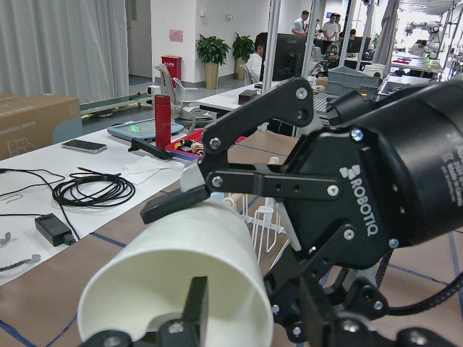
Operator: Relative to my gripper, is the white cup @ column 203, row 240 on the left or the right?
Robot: Left.
